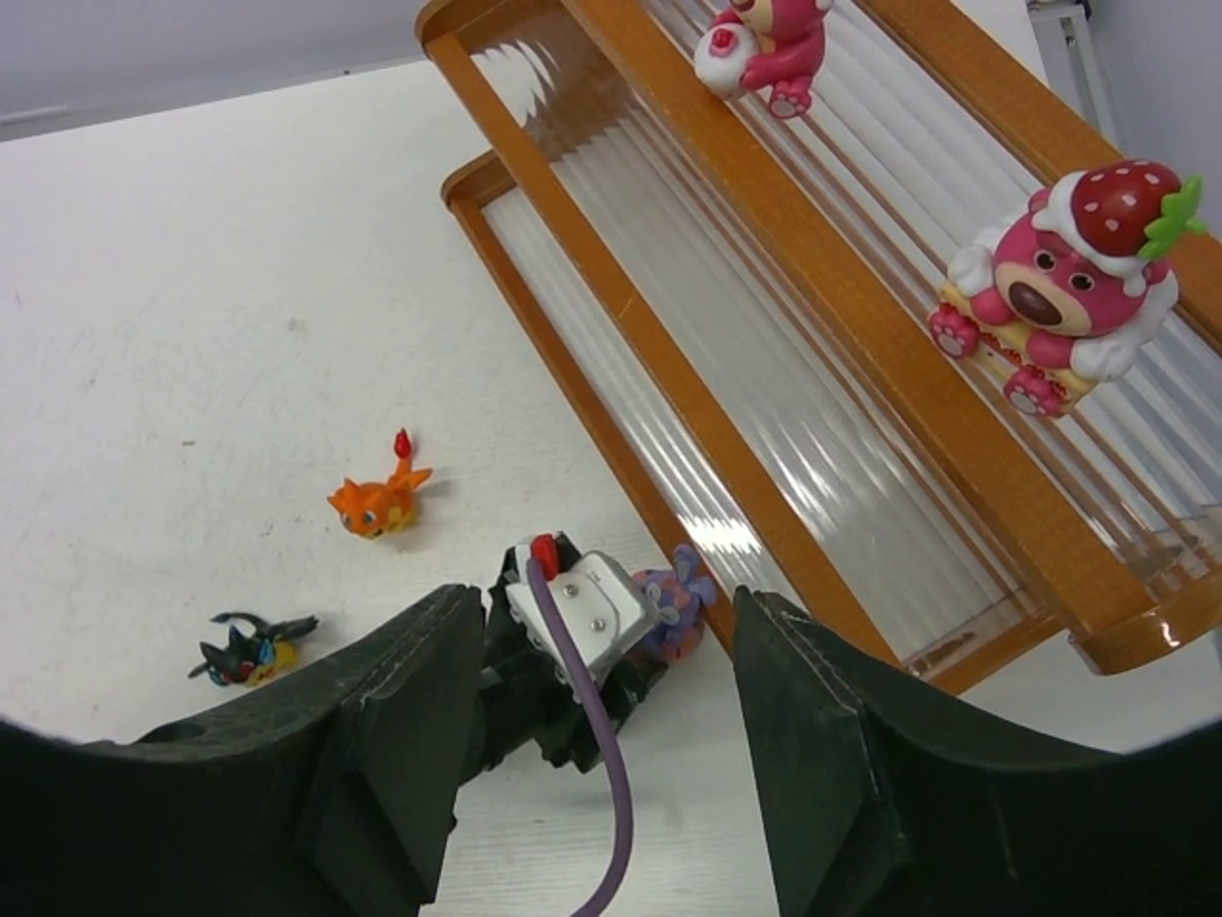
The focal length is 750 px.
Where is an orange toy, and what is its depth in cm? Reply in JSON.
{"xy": [371, 511], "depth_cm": 50.0}
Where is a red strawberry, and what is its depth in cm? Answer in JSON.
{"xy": [1117, 199], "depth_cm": 15.8}
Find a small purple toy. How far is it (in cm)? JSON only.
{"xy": [676, 591], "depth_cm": 46.7}
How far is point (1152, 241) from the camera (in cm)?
15.9
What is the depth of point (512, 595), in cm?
36.7
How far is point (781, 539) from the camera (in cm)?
34.7
